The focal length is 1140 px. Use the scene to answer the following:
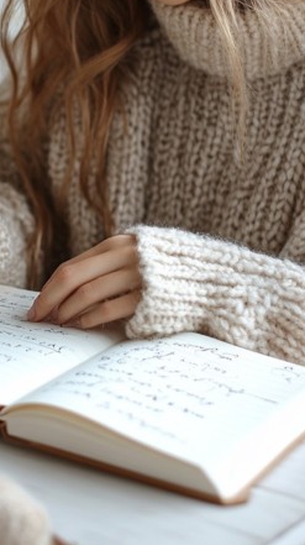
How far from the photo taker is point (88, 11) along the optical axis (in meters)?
1.37

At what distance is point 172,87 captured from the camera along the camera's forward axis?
1.36 meters

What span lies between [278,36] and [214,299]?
340 millimetres

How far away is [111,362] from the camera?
93cm

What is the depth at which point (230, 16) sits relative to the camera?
3.92 ft

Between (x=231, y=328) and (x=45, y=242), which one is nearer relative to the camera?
(x=231, y=328)

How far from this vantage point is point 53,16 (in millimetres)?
1374

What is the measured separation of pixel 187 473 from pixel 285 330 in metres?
0.28

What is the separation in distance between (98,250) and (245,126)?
32 centimetres

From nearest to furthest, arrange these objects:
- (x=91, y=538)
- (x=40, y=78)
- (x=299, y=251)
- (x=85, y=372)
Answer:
1. (x=91, y=538)
2. (x=85, y=372)
3. (x=299, y=251)
4. (x=40, y=78)

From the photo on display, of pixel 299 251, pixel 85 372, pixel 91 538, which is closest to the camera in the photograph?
pixel 91 538

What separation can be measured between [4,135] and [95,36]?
0.18 meters

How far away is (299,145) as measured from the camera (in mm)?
1237

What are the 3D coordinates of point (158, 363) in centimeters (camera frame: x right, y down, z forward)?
(0, 7, 93)

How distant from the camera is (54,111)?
55.3 inches

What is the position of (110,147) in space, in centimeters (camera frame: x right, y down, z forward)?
(-5, -15, 137)

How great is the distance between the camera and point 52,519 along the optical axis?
75 cm

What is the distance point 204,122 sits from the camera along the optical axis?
1328mm

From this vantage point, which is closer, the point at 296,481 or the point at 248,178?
the point at 296,481

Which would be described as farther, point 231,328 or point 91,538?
point 231,328

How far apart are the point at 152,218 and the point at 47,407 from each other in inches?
22.5

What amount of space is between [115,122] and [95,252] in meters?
0.38

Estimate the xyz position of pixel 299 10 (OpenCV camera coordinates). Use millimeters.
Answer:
(155, -275, 1188)
